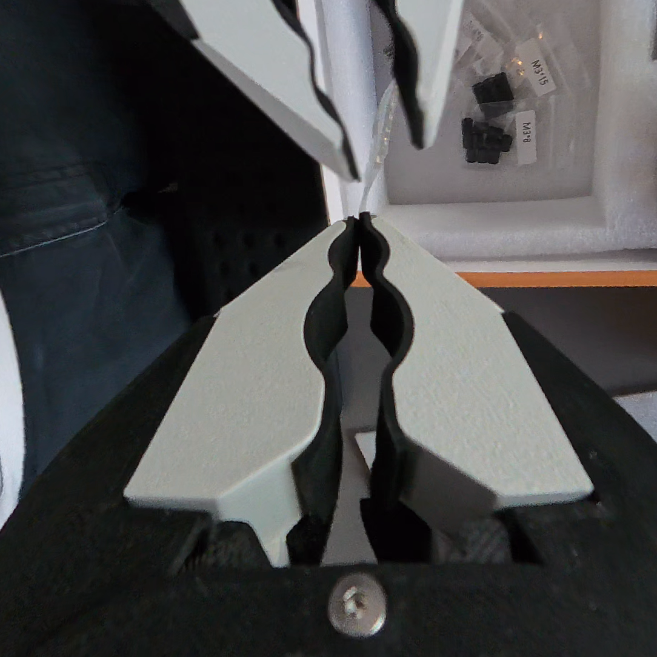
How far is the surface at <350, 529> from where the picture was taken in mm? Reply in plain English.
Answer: About 456 mm from the camera.
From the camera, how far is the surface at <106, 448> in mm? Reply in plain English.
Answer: 77 mm.
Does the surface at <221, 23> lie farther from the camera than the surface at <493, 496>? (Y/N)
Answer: Y
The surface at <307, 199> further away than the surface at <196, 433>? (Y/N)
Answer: Y
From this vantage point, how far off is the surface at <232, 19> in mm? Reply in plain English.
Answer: About 103 mm from the camera.
